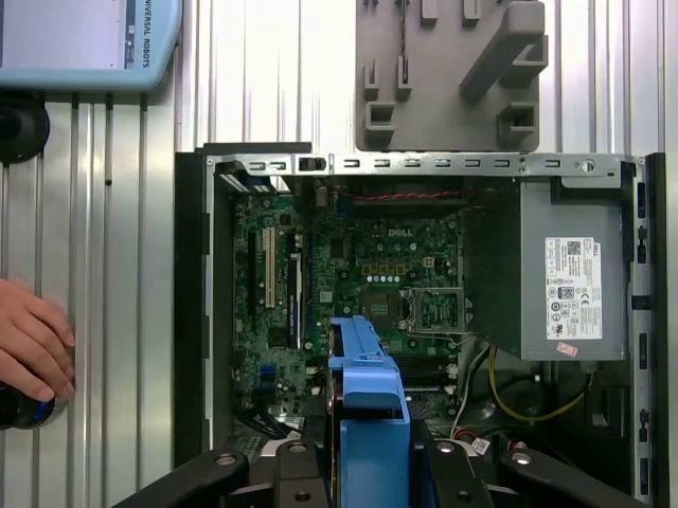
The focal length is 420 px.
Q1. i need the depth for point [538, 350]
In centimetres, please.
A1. Roughly 31.7 cm

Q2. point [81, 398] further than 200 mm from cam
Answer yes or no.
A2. Yes

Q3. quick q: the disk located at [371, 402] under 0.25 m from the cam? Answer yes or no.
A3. Yes

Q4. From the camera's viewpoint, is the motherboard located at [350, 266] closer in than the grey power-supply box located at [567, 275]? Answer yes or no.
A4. No

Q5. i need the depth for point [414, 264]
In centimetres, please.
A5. Roughly 45.8 cm

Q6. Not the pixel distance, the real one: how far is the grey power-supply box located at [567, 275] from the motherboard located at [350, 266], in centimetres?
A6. Roughly 21.4 cm

